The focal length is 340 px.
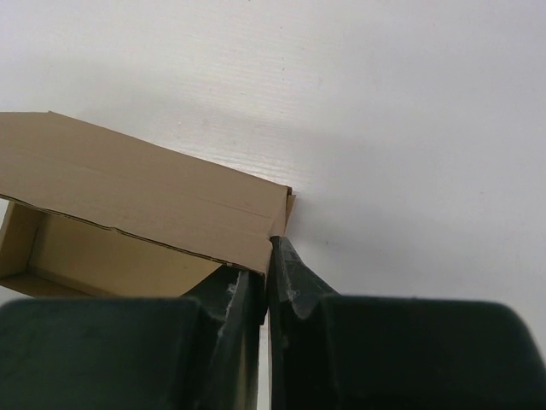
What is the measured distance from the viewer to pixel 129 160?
0.161 metres

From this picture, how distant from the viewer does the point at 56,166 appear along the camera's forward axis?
137 millimetres

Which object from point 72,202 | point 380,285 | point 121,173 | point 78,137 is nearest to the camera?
point 72,202

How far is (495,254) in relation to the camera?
0.266m

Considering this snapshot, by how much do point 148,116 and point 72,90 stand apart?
7.2 cm

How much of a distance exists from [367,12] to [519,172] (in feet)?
0.592

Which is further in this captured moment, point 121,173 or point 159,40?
point 159,40

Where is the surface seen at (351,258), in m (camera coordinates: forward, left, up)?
(0.271, -0.066, -0.045)

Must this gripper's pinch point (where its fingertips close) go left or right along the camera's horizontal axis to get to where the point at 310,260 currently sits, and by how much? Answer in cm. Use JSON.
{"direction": "right", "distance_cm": 3.5}

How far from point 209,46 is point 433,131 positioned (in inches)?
7.83

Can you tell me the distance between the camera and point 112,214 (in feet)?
0.392

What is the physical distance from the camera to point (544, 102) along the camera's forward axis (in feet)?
0.879

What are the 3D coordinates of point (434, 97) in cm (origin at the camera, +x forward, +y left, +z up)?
(27.2, -13.4, 8.5)

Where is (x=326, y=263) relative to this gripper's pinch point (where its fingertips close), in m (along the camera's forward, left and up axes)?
(0.123, -0.047, -0.031)

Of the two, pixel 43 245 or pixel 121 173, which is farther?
pixel 43 245

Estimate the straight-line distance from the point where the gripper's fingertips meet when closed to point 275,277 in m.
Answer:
0.054

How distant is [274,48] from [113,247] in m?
0.214

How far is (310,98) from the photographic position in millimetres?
276

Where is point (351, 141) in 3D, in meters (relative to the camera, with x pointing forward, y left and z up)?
(0.274, -0.066, 0.050)

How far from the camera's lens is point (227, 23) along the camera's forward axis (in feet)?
0.922

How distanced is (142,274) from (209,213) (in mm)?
174

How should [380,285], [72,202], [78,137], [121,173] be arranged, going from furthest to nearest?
[380,285] > [78,137] > [121,173] > [72,202]

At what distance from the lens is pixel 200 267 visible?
0.910ft

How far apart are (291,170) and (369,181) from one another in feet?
0.211

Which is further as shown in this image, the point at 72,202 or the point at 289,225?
the point at 289,225

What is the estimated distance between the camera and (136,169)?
15.5 centimetres

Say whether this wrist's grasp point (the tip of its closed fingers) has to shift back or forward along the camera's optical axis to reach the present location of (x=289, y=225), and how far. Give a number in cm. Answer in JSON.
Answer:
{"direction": "forward", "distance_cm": 12.4}
